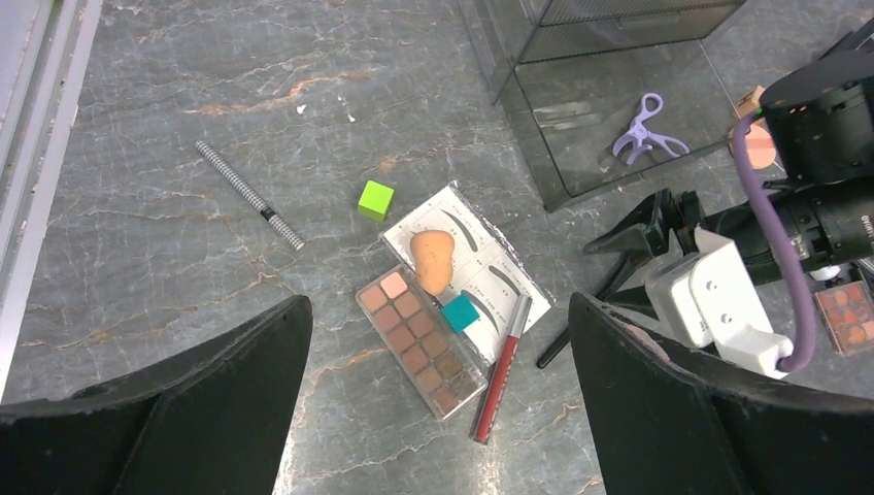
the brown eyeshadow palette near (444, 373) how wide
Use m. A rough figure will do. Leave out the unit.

0.05

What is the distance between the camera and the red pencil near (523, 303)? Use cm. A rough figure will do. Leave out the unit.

40

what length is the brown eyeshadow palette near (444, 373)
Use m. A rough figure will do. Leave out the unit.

0.13

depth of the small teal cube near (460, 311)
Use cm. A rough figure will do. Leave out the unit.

38

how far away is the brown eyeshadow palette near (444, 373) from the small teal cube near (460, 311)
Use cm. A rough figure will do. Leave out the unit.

5

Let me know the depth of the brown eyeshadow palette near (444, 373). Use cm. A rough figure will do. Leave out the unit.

38

